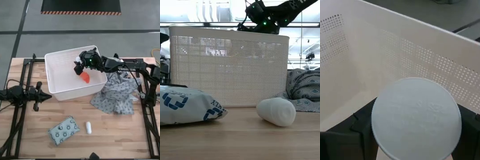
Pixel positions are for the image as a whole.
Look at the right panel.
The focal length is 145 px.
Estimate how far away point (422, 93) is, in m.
0.075
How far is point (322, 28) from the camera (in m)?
0.225
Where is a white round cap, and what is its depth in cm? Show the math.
Location: (416, 117)
Opposite edges: (371, 118), (461, 118)
Size in the image = 461 − 371 = 90 px
Physical size ≈ 4.6 cm
Distance = focal length × physical size / size in the image = 145 × 4.6 / 90 = 7.4 cm
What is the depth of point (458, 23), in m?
1.855
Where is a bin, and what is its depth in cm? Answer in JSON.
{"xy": [339, 62], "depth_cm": 27.6}
